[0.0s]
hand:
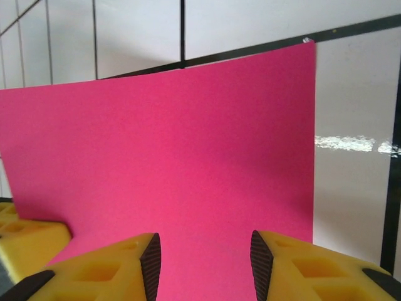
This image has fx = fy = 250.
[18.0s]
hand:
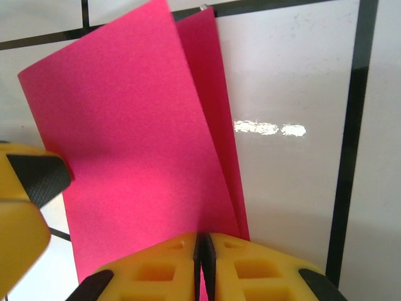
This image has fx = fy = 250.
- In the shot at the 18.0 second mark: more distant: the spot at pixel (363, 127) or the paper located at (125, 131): The paper located at (125, 131)
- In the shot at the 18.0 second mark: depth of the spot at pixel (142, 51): 88 millimetres
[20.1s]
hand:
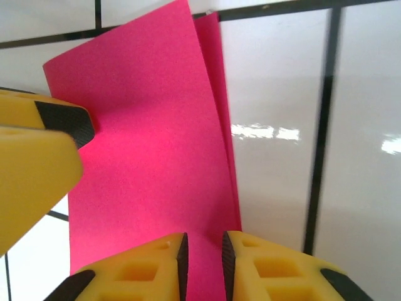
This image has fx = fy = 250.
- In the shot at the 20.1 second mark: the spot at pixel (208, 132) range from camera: 97 millimetres
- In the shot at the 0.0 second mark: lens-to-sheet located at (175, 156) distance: 146 millimetres
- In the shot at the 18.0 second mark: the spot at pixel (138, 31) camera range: 87 millimetres
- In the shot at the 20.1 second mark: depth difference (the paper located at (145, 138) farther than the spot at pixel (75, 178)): 36 millimetres
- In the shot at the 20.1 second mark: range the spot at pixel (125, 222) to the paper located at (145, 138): 45 millimetres
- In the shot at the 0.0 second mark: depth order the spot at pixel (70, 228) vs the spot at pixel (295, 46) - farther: The spot at pixel (70, 228)
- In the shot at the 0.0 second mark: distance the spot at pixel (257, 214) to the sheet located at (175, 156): 57 millimetres
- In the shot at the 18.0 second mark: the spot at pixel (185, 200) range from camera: 91 millimetres
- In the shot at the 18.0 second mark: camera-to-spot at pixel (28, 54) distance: 122 millimetres
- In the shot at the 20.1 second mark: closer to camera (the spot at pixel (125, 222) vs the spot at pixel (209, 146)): The spot at pixel (209, 146)
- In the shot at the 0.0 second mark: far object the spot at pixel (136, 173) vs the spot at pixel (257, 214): The spot at pixel (136, 173)
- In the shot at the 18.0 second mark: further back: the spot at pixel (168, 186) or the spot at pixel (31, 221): The spot at pixel (168, 186)
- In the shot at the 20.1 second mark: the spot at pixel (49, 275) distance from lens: 161 millimetres
